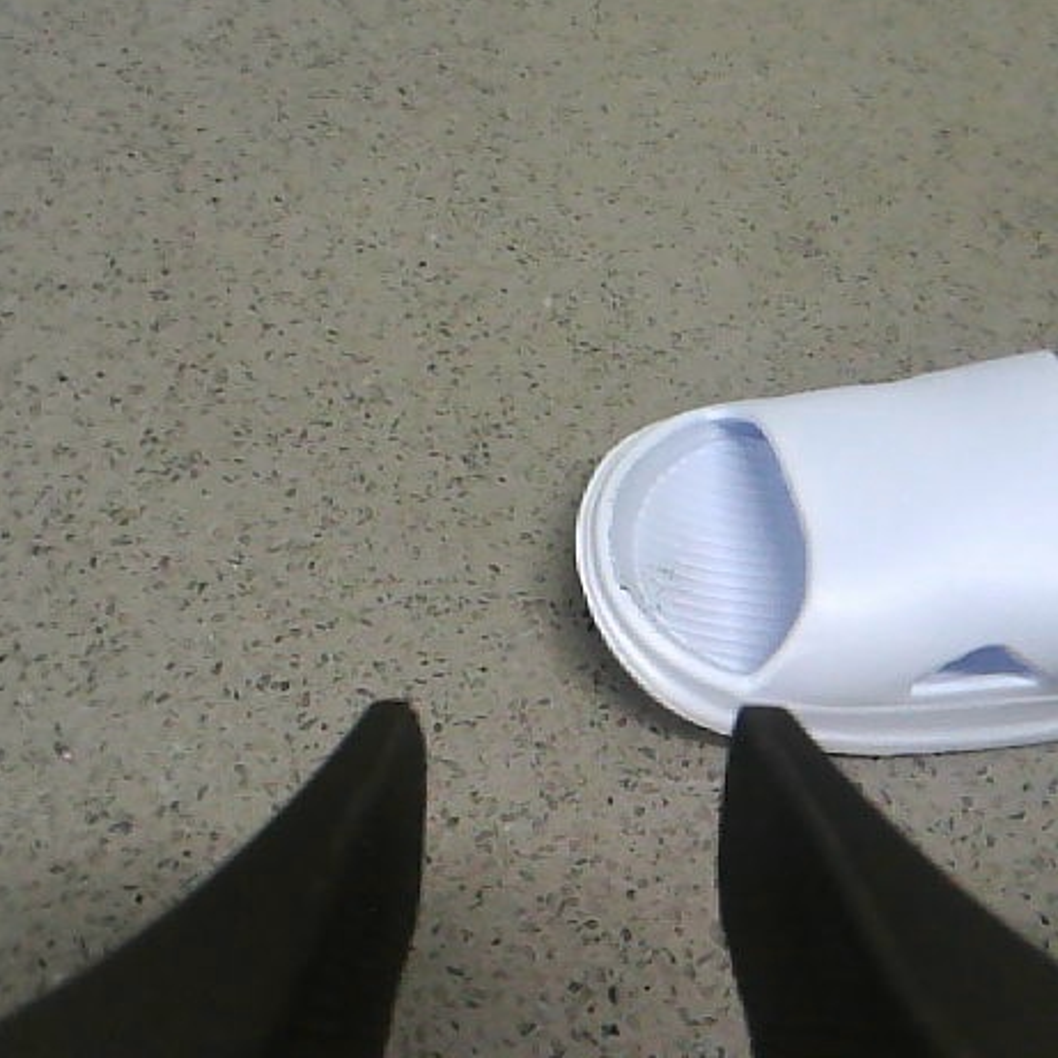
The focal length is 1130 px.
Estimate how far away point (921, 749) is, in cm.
27.1
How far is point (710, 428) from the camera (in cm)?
29.6
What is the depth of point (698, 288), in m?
0.361
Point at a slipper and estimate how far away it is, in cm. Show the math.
Pixel: (953, 558)
Edge pixels: (929, 374), (978, 747)
Apparent span = √((978 - 929)² + (747 - 374)²) = 376 px
True span ≈ 9.1 cm
Depth = focal length · true span / apparent span = 1130 · 9.1 / 376 = 27.3 cm
